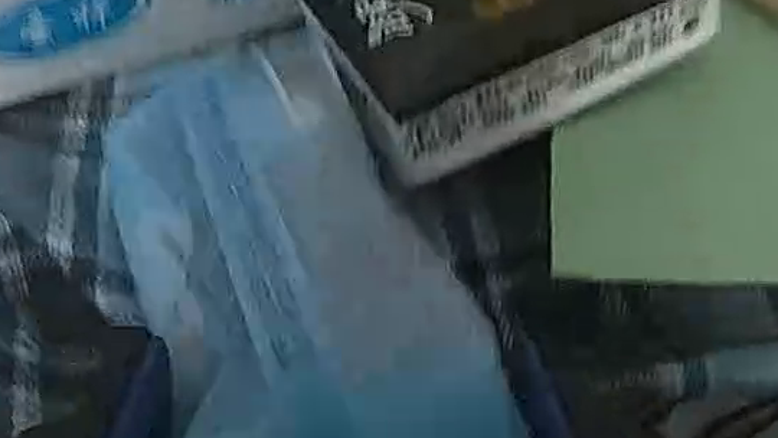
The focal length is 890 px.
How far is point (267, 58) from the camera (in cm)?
14.7
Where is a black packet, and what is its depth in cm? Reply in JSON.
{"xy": [516, 29], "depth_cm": 13.5}
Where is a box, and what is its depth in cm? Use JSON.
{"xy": [199, 0], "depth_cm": 15.8}
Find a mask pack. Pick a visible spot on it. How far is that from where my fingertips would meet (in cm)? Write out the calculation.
Where the fingertips would meet: at (339, 351), depth ≈ 13.1 cm
Mask pack: at (307, 288), depth ≈ 10.8 cm
Ahead = object depth - fingertip depth = 10.8 - 13.1 = -2.3 cm
Right of the fingertips ≈ -0.4 cm
Down from the fingertips ≈ -1.4 cm
Total distance = √(ahead² + right² + down²) = √((-2.3)² + (-0.4)² + (-1.4)²) = 2.7 cm
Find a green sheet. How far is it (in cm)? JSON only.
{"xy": [747, 188], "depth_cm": 12.8}
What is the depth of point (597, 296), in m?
0.15
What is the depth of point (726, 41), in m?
0.15
